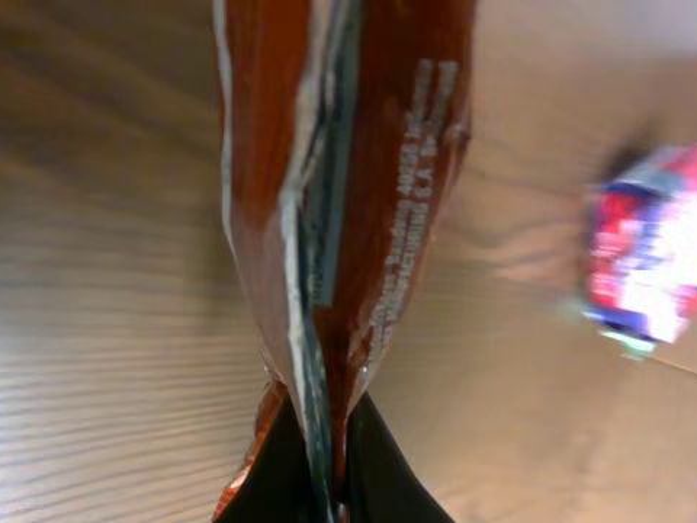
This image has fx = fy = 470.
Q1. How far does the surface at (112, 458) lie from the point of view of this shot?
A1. Roughly 144 mm from the viewpoint.

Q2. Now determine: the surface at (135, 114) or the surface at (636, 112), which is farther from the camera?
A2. The surface at (636, 112) is the farther one.

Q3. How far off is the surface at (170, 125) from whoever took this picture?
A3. I'd estimate 130 mm.

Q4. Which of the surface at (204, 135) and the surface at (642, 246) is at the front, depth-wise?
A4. The surface at (204, 135) is closer.

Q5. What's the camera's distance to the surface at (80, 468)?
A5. The depth is 137 mm.

